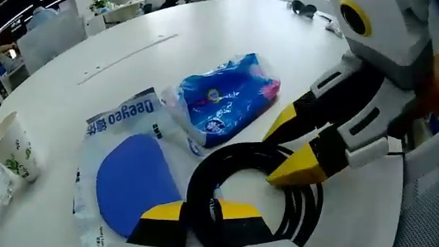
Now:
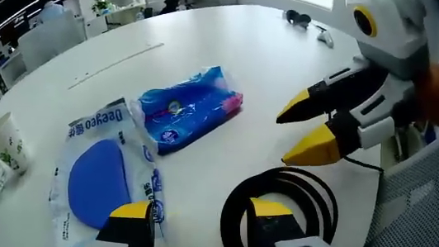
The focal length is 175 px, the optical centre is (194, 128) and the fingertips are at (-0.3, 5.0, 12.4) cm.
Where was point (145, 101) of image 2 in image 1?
[187, 88]
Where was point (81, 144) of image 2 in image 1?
[106, 141]
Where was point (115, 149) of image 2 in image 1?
[153, 144]
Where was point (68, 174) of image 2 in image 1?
[95, 176]
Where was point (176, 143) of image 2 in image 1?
[224, 133]
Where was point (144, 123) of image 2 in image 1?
[187, 113]
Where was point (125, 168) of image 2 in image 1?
[167, 164]
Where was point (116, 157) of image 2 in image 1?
[155, 152]
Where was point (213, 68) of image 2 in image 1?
[248, 55]
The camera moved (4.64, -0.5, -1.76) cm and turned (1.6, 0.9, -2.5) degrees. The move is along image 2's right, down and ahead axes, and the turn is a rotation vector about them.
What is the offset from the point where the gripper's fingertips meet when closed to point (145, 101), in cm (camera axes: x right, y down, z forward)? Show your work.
In image 1: (187, 88)
Lens distortion: small
Corrected for the turn = (187, 88) rotated by (-1.6, -0.9, 2.5) degrees = (186, 93)
Shift in x = 186 - 145 = 41 px
Pixels from centre = 186 - 194 = -8 px
Depth = (focal length * move right - pixels from centre * move ahead) / shift = (175 * 4.64 - (-8) * (-1.76)) / 41 = (812 - 14.08) / 41 = 797.92 / 41 = 19.5 cm
Right of the camera ≈ -5.7 cm
Down from the camera ≈ -3.1 cm
From the fingertips = (right, down, depth) - fingertips = (-5.7, -3.1, 19.5) - (-0.3, 5.0, 12.4) = (-5.4, -8.1, 7.1) cm
Between the fingers? no
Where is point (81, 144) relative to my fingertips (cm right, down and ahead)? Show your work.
In image 1: (106, 141)
Lens distortion: too large to triangulate
Estimated depth ≈ 19.6 cm
Right of the camera ≈ -15.1 cm
Down from the camera ≈ 2.1 cm
From the fingertips = (right, down, depth) - fingertips = (-15.1, 2.1, 19.6) - (-0.3, 5.0, 12.4) = (-14.8, -2.9, 7.2) cm
Between the fingers? no
